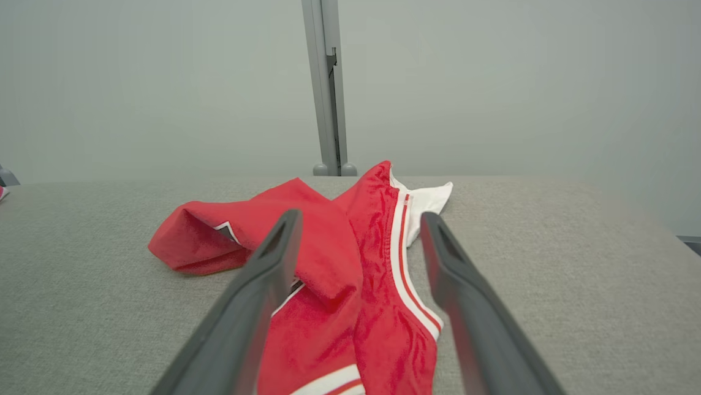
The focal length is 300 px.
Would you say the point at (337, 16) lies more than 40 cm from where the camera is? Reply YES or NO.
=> YES
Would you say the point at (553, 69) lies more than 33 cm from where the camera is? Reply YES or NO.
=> YES
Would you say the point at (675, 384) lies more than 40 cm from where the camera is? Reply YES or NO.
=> NO
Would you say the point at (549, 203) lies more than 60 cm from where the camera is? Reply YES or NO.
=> NO
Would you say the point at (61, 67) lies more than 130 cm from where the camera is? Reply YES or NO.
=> NO
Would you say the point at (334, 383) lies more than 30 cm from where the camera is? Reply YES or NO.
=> NO
